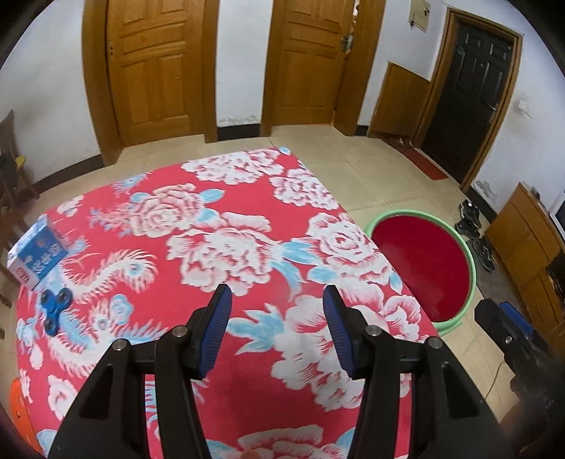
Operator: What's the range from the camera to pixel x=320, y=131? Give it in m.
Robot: 1.92 meters from the camera.
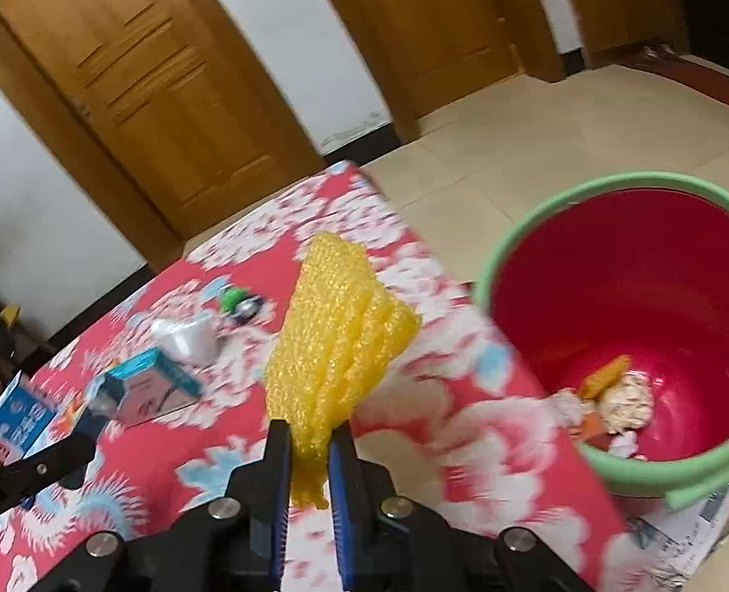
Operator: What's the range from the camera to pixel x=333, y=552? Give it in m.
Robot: 0.16 meters from the camera.
